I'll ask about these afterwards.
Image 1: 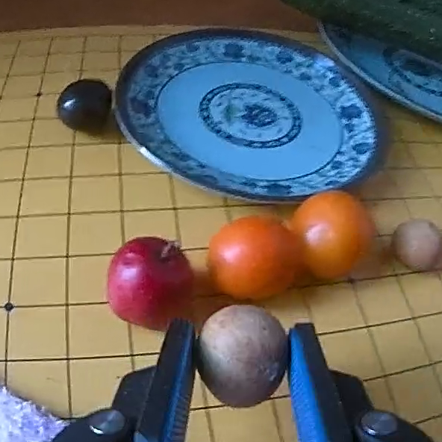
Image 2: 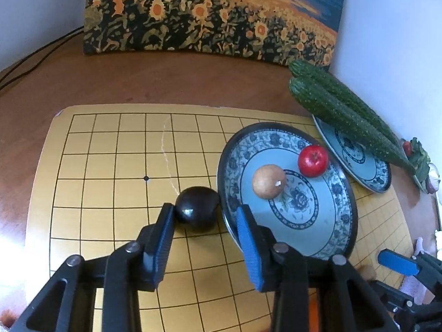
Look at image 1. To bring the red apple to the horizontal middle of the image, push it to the right.
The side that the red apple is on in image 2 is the right.
